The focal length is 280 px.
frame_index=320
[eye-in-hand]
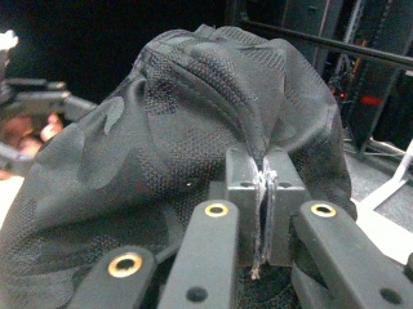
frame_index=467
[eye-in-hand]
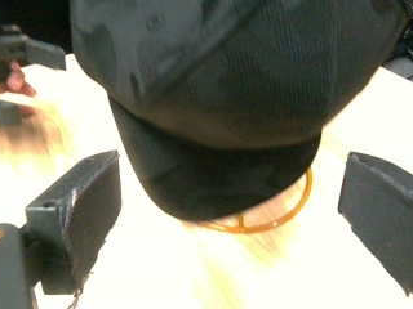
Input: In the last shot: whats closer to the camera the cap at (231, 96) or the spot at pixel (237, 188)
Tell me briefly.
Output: the cap at (231, 96)
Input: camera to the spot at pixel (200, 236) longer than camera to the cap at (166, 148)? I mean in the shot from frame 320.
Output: no
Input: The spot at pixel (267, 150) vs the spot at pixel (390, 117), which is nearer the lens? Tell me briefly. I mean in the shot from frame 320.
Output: The spot at pixel (267, 150) sits closer.
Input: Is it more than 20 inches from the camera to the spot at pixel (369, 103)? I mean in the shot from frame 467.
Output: no
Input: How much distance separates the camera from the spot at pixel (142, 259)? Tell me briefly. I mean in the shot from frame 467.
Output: I'd say 9.4 inches.
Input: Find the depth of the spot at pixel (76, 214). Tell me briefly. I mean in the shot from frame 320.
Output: 4.3 inches from the camera.
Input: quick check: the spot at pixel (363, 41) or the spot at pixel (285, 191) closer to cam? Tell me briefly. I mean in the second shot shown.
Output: The spot at pixel (363, 41) is closer to the camera.
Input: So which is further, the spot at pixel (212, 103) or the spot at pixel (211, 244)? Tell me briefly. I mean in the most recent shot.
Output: The spot at pixel (211, 244) is deeper.
